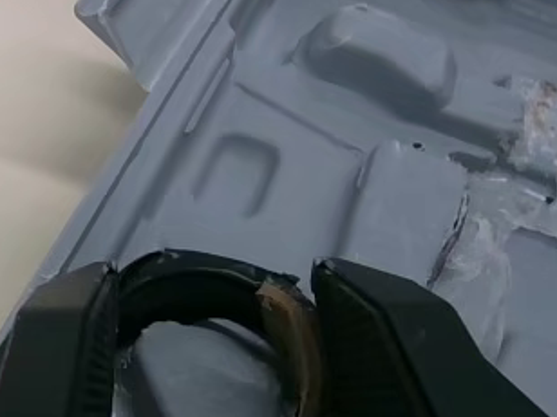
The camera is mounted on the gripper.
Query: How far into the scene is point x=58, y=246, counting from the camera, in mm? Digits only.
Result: 109
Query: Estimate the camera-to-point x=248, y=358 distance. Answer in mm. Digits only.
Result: 109
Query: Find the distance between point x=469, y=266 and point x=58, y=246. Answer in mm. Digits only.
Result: 77
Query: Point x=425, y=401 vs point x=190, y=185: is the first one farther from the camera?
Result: no
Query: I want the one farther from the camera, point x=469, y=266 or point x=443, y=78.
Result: point x=443, y=78
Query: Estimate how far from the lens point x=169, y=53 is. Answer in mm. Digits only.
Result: 148
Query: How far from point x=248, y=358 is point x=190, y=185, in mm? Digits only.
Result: 39
